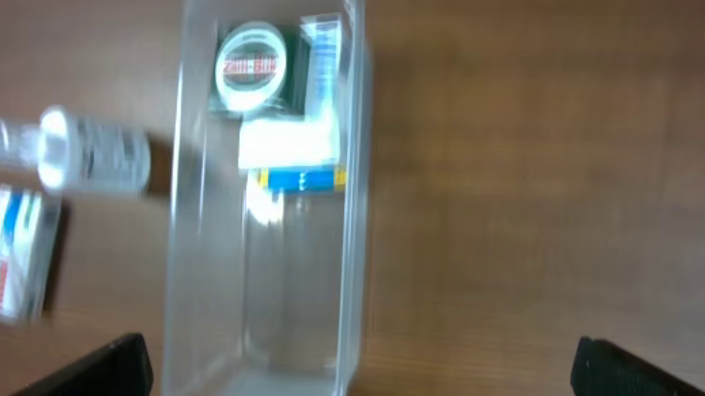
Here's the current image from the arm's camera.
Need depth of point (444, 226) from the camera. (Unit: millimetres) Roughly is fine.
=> 371 mm.
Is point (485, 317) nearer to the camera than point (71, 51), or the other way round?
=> Point (485, 317).
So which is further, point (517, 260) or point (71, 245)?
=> Point (71, 245).
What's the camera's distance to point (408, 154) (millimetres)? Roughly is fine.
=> 380 mm.
